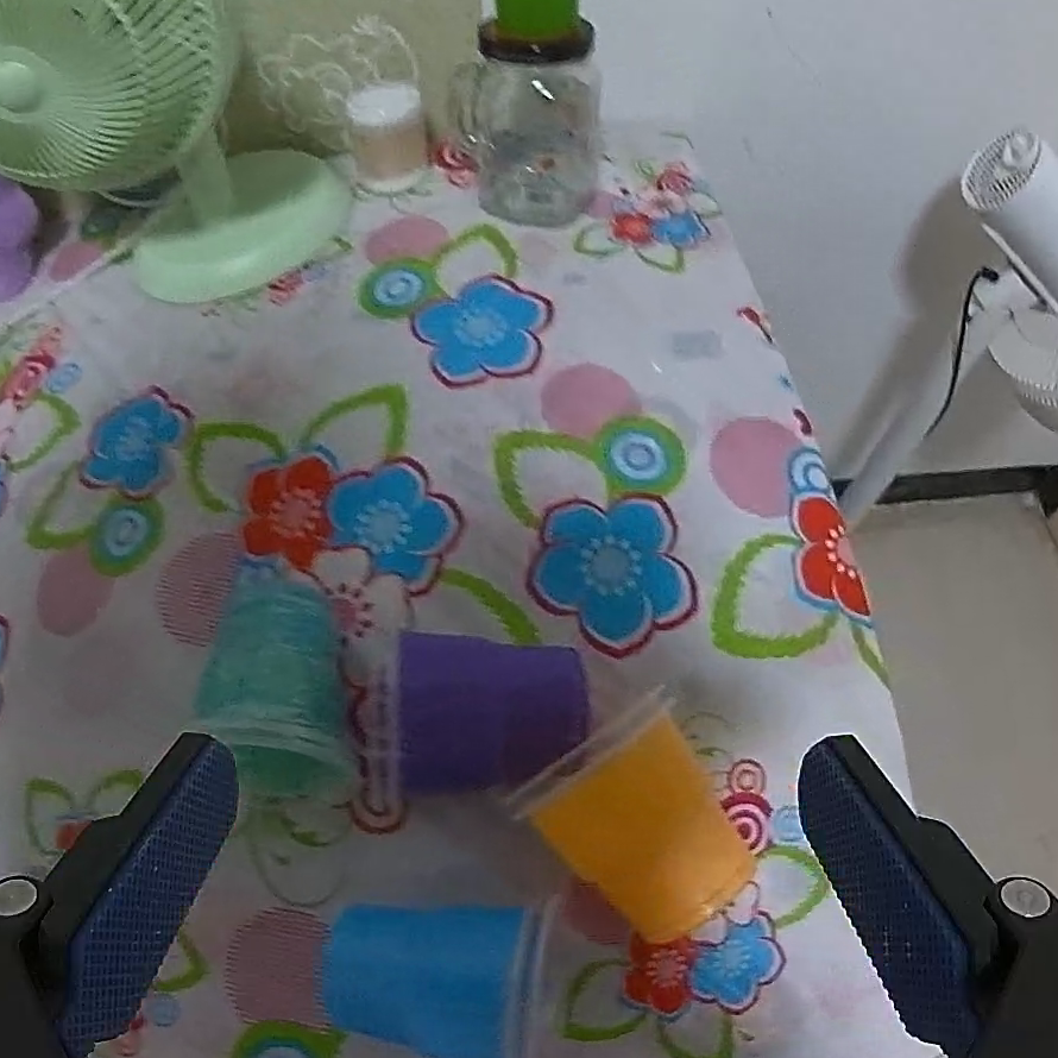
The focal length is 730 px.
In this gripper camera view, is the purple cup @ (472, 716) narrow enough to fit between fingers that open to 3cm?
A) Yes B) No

B

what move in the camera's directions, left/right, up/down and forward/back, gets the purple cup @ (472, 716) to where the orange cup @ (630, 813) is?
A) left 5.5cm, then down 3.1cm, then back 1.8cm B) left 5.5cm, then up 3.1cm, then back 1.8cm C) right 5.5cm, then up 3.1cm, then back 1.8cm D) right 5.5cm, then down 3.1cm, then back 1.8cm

D

